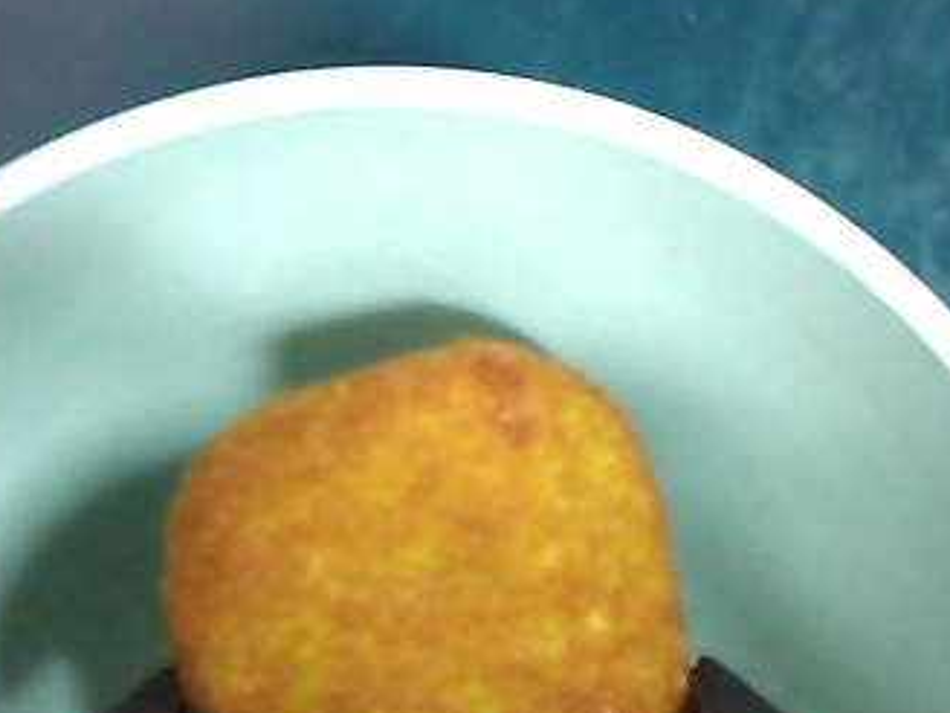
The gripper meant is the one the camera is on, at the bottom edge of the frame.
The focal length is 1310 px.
- Tell me how far the end effector's fingertips are from the brown oval fruit near column 427, row 604. (Unit: centimetres) No need to be exact.
- Estimated at 2 cm.
